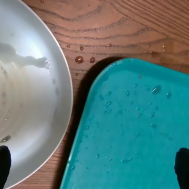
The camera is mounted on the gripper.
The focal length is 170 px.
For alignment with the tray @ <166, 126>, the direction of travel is right.
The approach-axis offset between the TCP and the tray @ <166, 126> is 133 millimeters.
